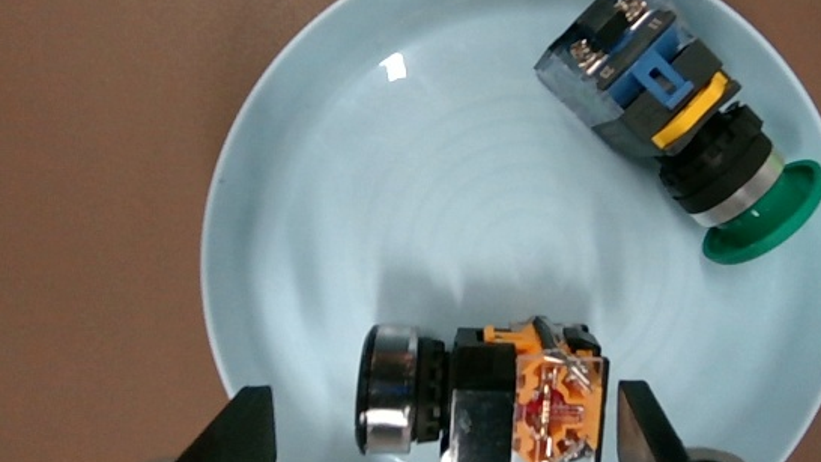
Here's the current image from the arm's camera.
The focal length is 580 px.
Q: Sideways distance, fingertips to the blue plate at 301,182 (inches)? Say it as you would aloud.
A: two inches left
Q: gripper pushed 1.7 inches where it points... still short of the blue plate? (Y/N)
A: N
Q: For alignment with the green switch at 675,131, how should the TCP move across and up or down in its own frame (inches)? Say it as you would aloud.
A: two inches right, then three inches up
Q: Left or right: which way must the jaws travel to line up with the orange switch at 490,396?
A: right
